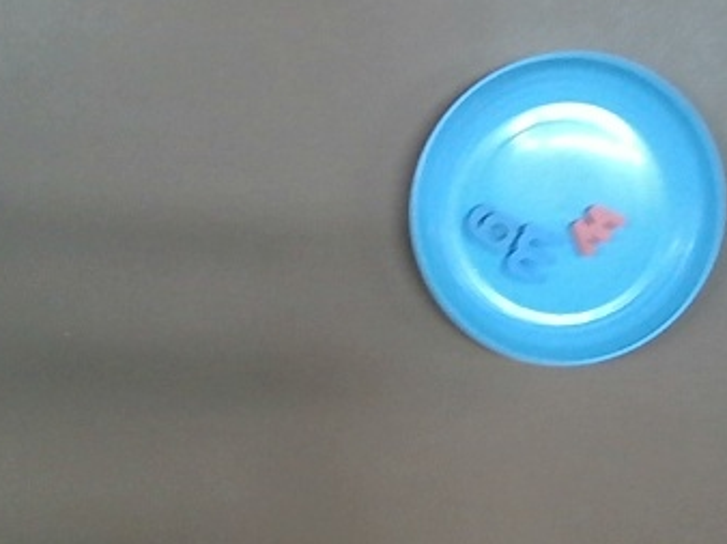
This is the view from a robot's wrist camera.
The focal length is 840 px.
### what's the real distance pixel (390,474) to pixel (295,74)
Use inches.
10.9

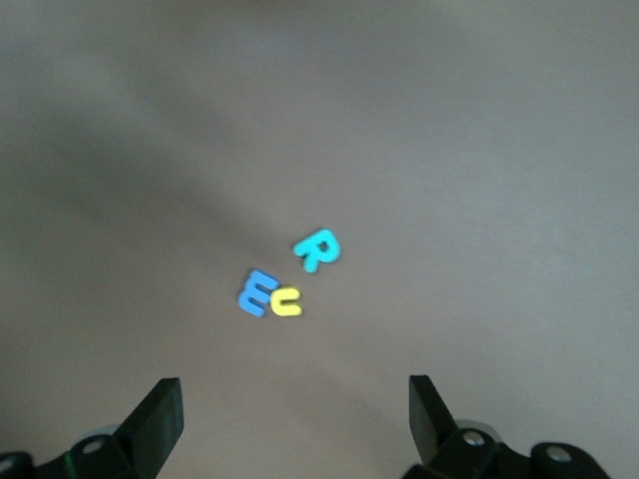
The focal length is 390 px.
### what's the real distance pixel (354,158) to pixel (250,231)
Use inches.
4.1

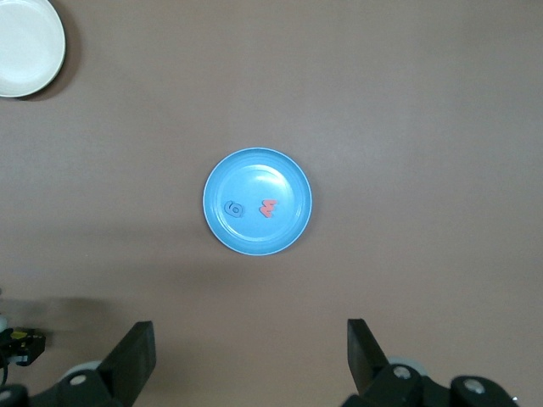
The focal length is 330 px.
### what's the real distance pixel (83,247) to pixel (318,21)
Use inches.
24.0

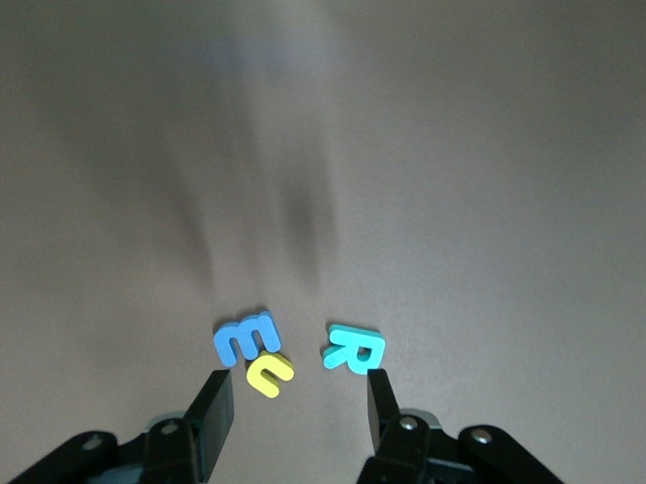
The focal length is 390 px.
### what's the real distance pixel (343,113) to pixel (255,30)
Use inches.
2.5

